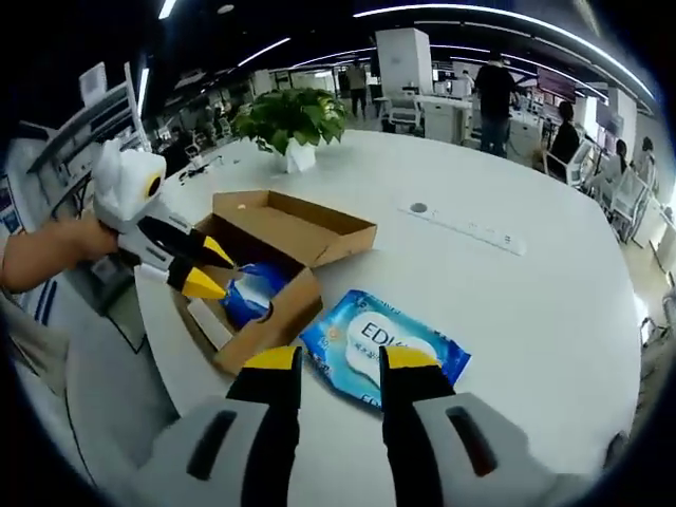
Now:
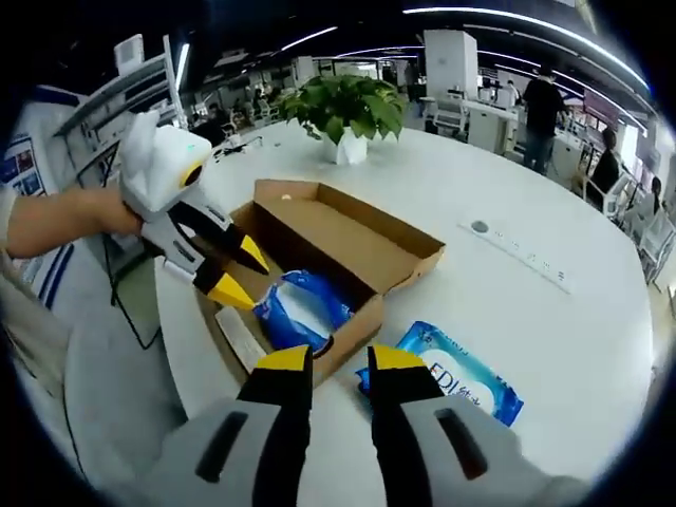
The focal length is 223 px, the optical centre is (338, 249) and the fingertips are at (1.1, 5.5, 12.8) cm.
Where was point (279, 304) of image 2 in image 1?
[236, 290]
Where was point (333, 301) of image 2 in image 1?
[279, 281]
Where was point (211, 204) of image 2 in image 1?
[174, 215]
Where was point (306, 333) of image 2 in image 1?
[257, 308]
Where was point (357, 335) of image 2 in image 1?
[296, 304]
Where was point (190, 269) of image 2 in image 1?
[163, 268]
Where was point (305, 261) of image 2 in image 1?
[258, 256]
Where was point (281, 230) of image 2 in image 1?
[237, 234]
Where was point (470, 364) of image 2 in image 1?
[404, 322]
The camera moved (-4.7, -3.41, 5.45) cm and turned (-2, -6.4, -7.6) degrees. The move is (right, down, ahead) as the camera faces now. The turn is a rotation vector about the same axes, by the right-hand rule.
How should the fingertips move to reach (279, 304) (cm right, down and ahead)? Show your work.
Same point in image 1: (236, 290)
Lens distortion: small
With the camera's turn undone = (236, 290) rotated by (2, 6.4, 7.6) degrees = (261, 269)
Shift in y = 269 - 304 = -35 px
Pixels from centre = 269 - 249 = 20 px
Depth = (focal length * move down - pixels from centre * move ahead) / shift = (223 * (-3.41) - 20 * 5.45) / (-35) = (-760.43 - 109) / (-35) = -869.43 / (-35) = 24.8 cm
Right of the camera: about -6.9 cm
Down from the camera: about 6.5 cm
Offset = (right, down, depth) - fingertips = (-6.9, 6.5, 24.8) - (1.1, 5.5, 12.8) = (-8.0, 1.0, 12.0) cm
Between the fingers? no
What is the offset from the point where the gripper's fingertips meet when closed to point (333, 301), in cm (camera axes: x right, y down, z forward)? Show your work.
Same point in image 1: (279, 281)
Lens distortion: small
With the camera's turn undone = (279, 281) rotated by (2, 6.4, 7.6) degrees = (302, 266)
Shift in y = 266 - 301 = -35 px
Pixels from centre = 266 - 249 = 17 px
Depth = (focal length * move down - pixels from centre * move ahead) / shift = (223 * (-3.41) - 17 * 5.45) / (-35) = (-760.43 - 92.65) / (-35) = -853.08 / (-35) = 24.4 cm
Right of the camera = (x - centre x) * depth / focal length = (333 - 338) * 24.4 / 223 = -0.5 cm
Down from the camera = (y - centre y) * depth / focal length = (301 - 249) * 24.4 / 223 = 5.7 cm
Offset = (right, down, depth) - fingertips = (-0.5, 5.7, 24.4) - (1.1, 5.5, 12.8) = (-1.6, 0.2, 11.6) cm
Between the fingers? no
